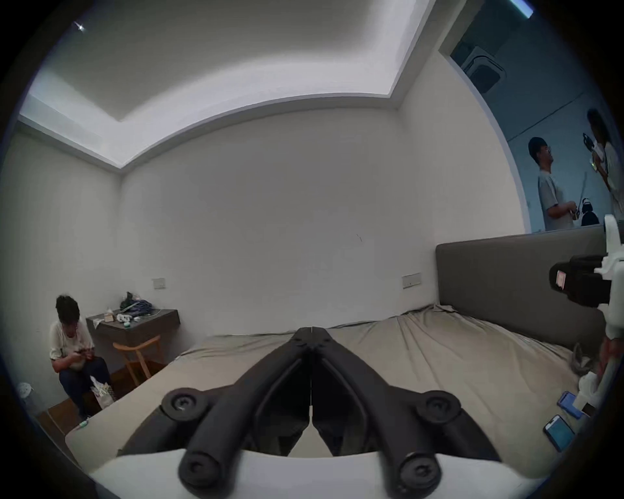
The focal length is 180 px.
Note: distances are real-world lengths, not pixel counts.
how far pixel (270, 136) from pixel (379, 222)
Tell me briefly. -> About 116 cm.
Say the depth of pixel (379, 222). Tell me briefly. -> 134 cm.
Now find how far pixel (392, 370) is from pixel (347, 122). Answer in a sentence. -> It's about 181 cm.
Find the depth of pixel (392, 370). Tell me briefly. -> 66 cm, roughly.
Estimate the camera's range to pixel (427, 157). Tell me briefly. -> Somewhere near 121 cm.
